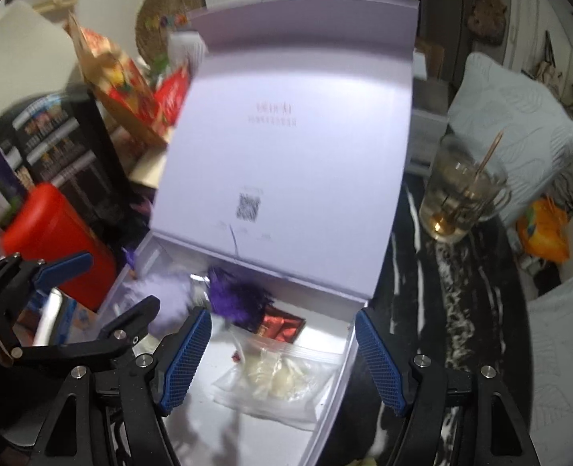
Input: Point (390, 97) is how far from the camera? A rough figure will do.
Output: 7 inches from the camera.
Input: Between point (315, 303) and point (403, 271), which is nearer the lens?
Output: The nearer one is point (315, 303).
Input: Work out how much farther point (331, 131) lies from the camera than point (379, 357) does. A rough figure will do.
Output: Point (331, 131) is farther by 4 inches.
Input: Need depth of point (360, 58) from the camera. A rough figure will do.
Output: It's about 7 inches away.
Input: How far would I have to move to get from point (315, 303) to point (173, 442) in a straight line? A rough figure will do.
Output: Looks like 8 inches.
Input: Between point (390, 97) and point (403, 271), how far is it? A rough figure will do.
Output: roughly 7 inches
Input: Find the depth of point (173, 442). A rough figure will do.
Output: 6 inches from the camera.
